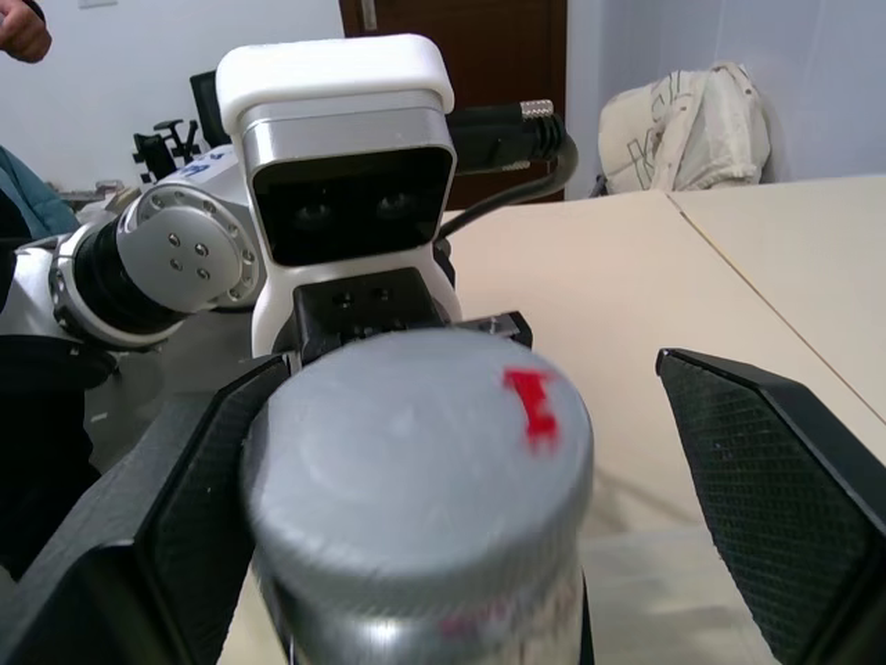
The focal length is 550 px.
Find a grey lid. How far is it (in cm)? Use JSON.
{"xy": [402, 492], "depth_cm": 6.6}
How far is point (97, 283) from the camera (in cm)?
24.8
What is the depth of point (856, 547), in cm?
5.7
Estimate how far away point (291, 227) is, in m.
0.119
